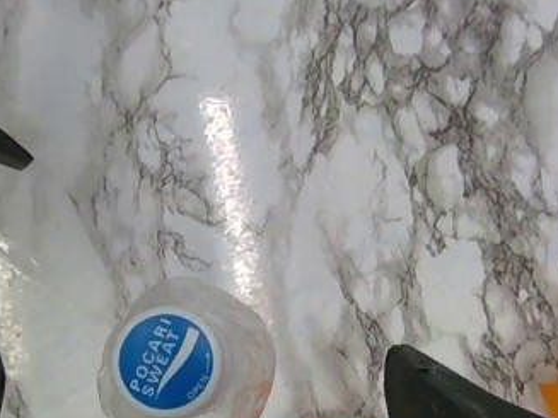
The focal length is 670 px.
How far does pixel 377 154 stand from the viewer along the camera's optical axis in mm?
416

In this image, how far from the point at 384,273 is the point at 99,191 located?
6.87 inches

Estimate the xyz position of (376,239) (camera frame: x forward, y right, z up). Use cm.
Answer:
(40.3, 5.7, -1.9)

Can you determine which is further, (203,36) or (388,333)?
(203,36)

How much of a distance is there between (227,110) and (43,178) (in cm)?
11.8

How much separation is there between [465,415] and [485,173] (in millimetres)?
338

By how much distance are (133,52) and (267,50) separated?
8.2cm

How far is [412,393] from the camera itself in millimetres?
128

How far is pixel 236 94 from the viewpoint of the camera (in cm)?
41.5

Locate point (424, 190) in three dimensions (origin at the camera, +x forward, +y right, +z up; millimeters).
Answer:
(414, 86, 10)

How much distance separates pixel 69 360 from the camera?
0.365 m

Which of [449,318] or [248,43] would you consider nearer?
[449,318]

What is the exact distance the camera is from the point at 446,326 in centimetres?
39.5

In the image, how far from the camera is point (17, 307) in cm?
36.9

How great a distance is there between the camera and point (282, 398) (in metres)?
0.374

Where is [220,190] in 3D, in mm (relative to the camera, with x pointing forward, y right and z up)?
(400, -35, 11)

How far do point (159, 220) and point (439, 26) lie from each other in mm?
214

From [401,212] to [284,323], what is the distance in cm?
9.7

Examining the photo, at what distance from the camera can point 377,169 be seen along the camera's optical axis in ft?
1.357

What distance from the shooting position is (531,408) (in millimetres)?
390
